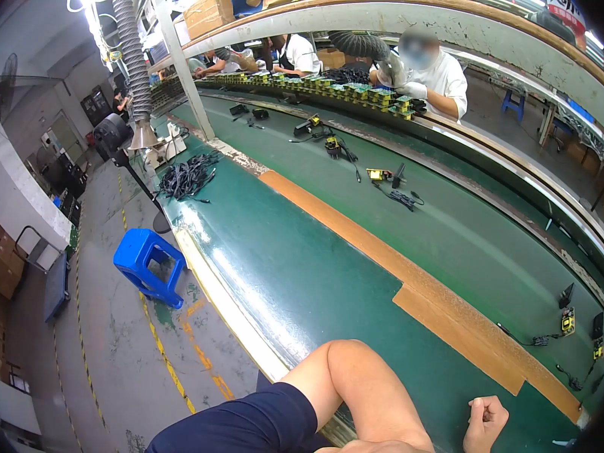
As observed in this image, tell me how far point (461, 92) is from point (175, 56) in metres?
1.201

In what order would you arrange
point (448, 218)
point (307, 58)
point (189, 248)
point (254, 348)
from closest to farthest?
point (254, 348), point (448, 218), point (189, 248), point (307, 58)

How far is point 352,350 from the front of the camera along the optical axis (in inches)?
10.03

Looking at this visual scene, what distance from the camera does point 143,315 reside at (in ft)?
4.030

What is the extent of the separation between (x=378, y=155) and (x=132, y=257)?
48.16 inches

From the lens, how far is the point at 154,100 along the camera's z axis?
1747 mm

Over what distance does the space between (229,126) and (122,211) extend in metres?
2.067

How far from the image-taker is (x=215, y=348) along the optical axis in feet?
3.509

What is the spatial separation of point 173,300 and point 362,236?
1.260 metres

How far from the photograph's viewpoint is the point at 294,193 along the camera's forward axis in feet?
1.955

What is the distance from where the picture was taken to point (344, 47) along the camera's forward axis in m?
0.578

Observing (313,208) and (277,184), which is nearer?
(313,208)

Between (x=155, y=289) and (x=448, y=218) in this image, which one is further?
(x=155, y=289)

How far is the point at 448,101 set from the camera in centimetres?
75.9

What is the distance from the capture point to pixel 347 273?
436mm

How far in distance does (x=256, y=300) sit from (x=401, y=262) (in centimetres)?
29.1

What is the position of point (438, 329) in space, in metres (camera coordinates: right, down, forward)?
(0.240, 0.179, 0.327)

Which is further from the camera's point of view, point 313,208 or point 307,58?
point 307,58

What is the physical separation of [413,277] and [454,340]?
0.151 meters

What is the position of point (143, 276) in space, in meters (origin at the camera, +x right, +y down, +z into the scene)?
(-0.888, 0.289, 1.067)

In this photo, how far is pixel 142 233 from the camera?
1091 millimetres

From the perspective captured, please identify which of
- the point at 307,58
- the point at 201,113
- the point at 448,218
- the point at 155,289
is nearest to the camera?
the point at 448,218

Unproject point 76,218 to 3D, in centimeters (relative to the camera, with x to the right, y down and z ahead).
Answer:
(-314.0, -10.0, 208.1)
